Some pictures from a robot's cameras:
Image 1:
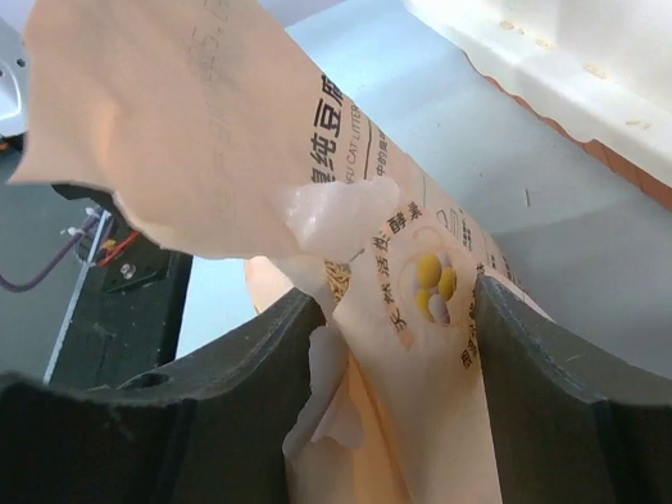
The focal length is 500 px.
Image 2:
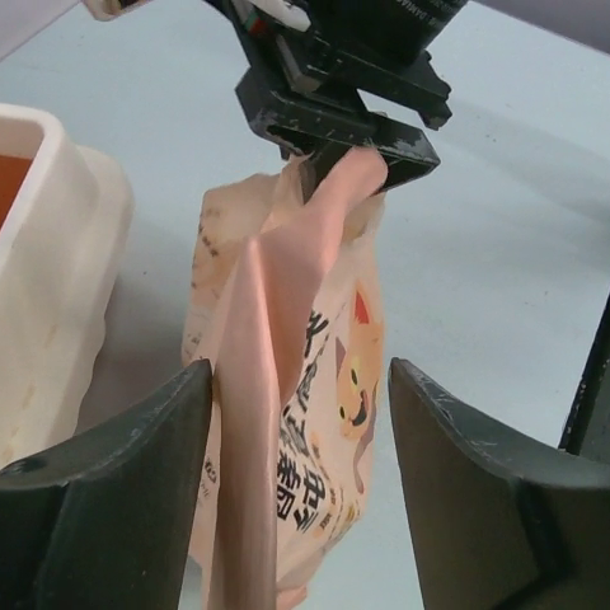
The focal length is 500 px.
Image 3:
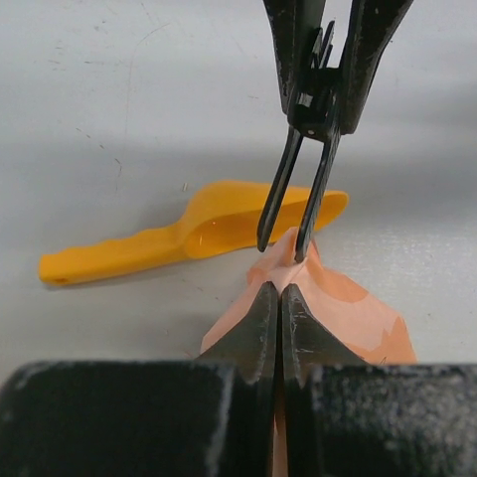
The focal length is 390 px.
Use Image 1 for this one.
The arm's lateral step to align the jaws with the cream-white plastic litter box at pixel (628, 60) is 105 mm right.
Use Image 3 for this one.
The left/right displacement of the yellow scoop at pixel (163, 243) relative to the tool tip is 84 mm left.
